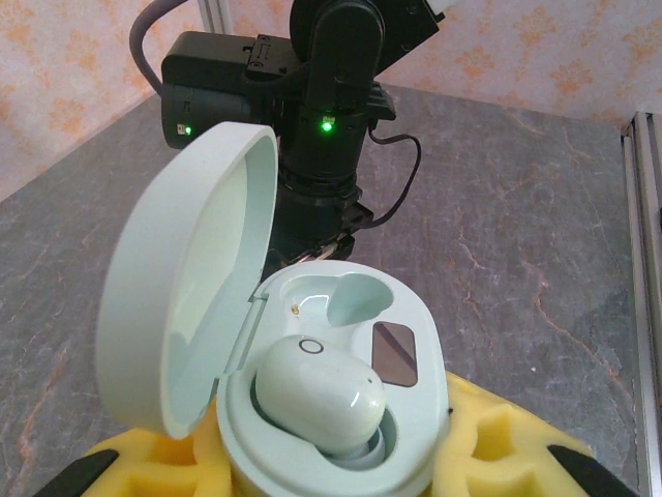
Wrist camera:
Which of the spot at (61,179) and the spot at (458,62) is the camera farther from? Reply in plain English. Seen from the camera, of the spot at (61,179) and the spot at (458,62) the further one is the spot at (458,62).
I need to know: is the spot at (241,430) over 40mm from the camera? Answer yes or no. yes
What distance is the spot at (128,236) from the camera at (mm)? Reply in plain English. The spot at (128,236) is at a depth of 50mm.
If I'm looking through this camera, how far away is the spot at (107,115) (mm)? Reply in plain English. The distance between the lens and the spot at (107,115) is 626mm.
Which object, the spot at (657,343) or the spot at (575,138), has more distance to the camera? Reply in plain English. In terms of distance to the camera, between the spot at (657,343) and the spot at (575,138) the larger belongs to the spot at (575,138).
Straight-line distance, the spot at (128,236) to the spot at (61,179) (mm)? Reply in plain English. distance from the spot at (128,236) to the spot at (61,179) is roughly 588mm
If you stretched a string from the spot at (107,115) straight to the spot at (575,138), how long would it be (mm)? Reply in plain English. The actual distance between the spot at (107,115) and the spot at (575,138) is close to 690mm.
